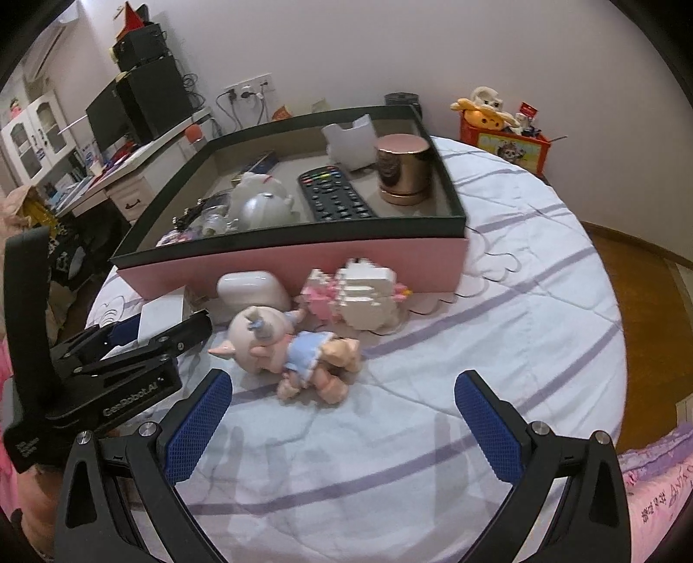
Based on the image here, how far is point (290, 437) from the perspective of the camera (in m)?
0.127

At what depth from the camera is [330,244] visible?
14.1 centimetres

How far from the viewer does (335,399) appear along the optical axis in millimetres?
135

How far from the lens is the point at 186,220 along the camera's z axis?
0.217m

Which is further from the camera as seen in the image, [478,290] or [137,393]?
[478,290]

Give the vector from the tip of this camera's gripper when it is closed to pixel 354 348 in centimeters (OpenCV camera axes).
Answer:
(0.6, -0.9, 1.0)

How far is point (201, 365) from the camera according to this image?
162 millimetres

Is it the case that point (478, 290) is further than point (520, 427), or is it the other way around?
point (478, 290)

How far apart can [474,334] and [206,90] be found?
1433 mm

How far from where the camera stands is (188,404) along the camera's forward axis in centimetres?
7.8

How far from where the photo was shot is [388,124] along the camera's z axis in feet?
0.890

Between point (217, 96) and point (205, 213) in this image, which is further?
point (217, 96)

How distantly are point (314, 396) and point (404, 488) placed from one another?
0.228 feet

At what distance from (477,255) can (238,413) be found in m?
0.192

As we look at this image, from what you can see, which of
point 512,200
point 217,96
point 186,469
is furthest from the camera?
point 217,96

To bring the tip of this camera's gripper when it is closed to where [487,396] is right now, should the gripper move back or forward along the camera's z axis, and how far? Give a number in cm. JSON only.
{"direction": "back", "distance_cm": 4.6}

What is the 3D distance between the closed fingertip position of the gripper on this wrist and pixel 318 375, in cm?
1.4

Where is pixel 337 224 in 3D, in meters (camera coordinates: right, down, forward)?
(-0.002, -0.037, 0.134)

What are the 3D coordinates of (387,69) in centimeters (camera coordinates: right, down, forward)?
(17.7, -87.1, 73.8)

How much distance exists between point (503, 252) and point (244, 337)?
0.610 feet

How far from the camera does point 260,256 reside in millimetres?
151

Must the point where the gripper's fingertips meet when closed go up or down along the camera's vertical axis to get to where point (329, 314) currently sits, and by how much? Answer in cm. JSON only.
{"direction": "up", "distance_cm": 2.6}

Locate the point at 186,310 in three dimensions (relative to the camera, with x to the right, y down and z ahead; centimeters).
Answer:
(-11.3, 1.0, 17.1)

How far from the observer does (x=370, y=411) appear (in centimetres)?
12.9

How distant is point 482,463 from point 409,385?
0.195 feet

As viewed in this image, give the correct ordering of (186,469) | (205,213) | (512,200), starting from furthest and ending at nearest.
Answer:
(205,213)
(512,200)
(186,469)

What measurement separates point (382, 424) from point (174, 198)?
11.96 inches
